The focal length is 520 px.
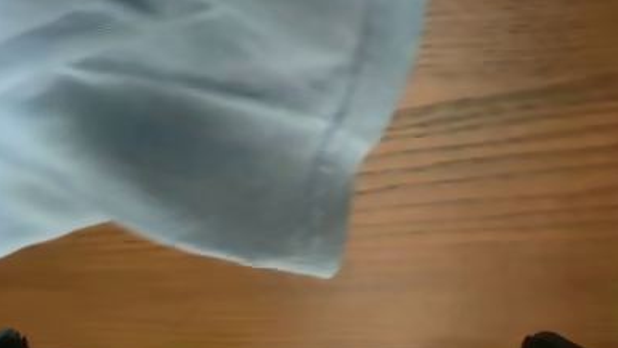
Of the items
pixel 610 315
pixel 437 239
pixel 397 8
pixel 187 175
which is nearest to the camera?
pixel 397 8

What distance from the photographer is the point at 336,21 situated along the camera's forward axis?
0.143 metres

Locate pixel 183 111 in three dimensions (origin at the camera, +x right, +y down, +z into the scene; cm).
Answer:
(-4.2, -2.1, 16.9)

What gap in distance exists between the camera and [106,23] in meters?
0.144

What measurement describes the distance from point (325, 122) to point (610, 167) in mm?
93

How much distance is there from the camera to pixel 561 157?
173mm

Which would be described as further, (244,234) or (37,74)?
(244,234)

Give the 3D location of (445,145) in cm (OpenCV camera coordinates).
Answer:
(4.4, -0.9, 17.2)

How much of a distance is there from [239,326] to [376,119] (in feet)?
0.515

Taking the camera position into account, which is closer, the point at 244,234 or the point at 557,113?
the point at 557,113

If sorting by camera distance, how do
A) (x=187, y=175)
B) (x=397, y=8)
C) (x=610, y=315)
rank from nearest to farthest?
1. (x=397, y=8)
2. (x=187, y=175)
3. (x=610, y=315)

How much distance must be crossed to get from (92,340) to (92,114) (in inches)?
7.66

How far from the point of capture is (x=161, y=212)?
0.181 metres

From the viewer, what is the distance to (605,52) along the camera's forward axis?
145mm

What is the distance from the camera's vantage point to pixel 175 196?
7.12 inches

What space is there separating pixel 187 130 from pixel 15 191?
8.1cm

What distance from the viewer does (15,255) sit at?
0.804 feet

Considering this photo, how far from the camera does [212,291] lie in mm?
252

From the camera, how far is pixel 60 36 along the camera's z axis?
0.146 metres

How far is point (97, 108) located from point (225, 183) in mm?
50

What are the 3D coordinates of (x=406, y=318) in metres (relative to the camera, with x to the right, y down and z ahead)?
(0.046, 0.069, 0.252)

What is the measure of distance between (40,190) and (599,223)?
207 mm

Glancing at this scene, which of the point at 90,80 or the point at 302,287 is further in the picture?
the point at 302,287
